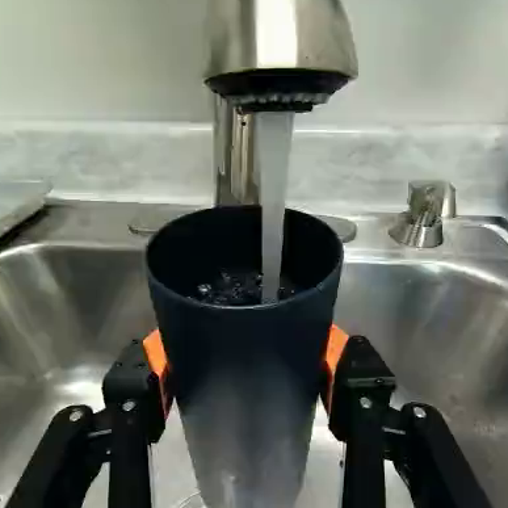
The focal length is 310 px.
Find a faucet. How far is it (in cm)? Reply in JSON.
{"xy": [280, 33], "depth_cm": 8.8}
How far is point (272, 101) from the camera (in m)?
0.10
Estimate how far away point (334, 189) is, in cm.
40.0
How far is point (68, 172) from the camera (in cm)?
42.9
